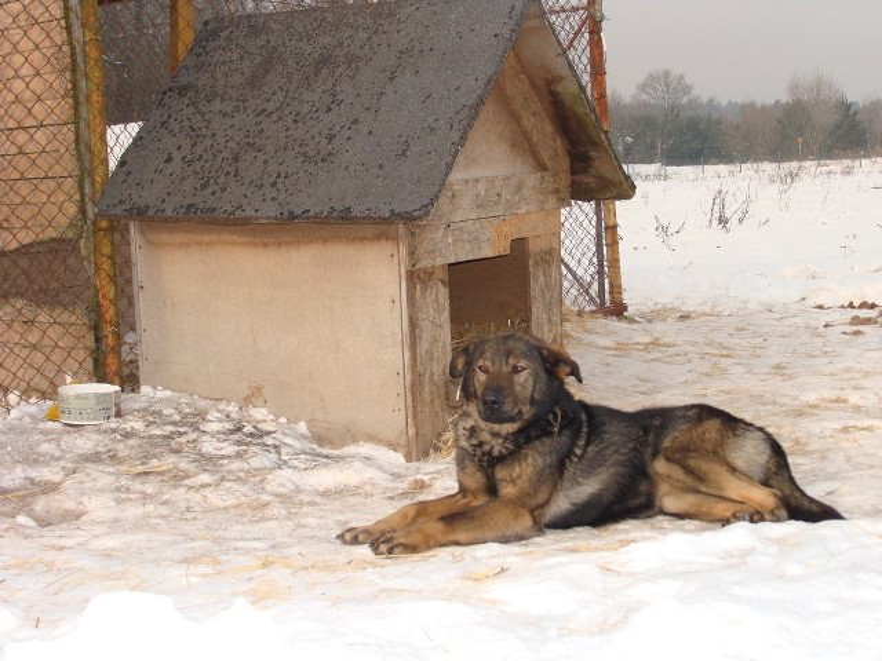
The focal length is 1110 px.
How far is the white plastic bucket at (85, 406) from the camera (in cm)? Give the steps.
Edges: (57, 403), (120, 403)
Physical size ≈ 37.4 cm
Apparent size = 120 - 57 = 63 px
Distance = focal length * physical size / apparent size = 1110 * 37.4 / 63 = 659.0 cm
